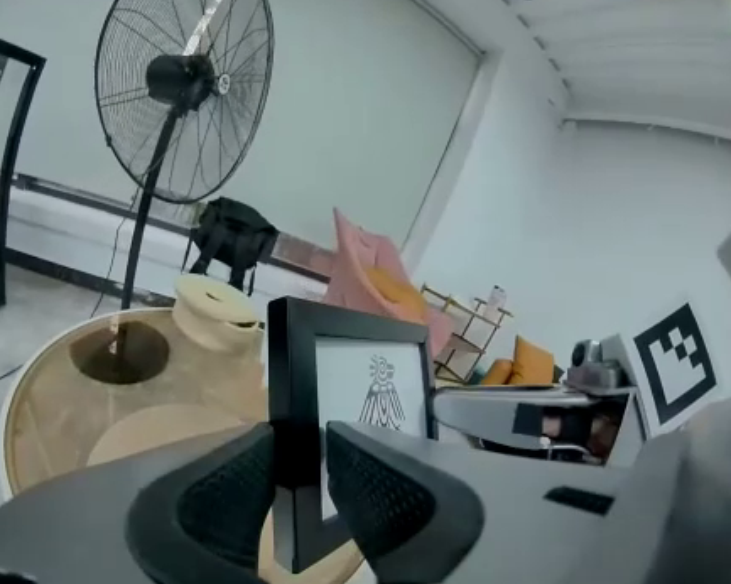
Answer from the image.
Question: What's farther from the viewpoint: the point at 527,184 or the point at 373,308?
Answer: the point at 527,184

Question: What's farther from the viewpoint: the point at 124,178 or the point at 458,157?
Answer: the point at 458,157

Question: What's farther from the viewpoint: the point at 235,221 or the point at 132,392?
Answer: the point at 235,221

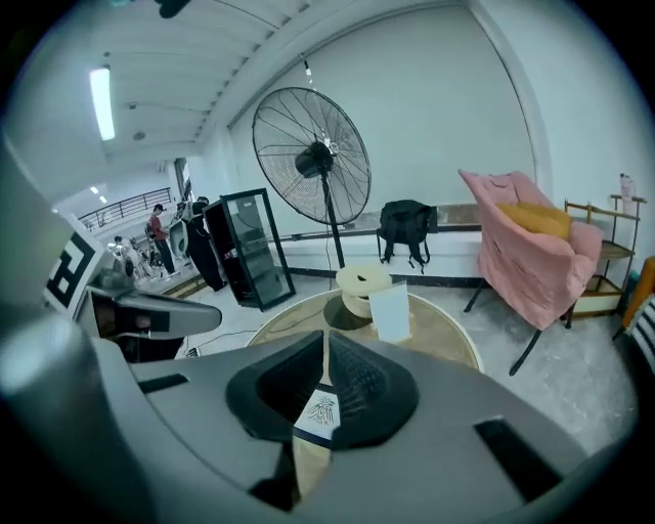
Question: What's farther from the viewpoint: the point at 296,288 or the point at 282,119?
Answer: the point at 296,288

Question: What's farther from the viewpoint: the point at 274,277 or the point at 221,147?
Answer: the point at 221,147

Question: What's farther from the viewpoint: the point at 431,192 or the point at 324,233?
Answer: the point at 324,233

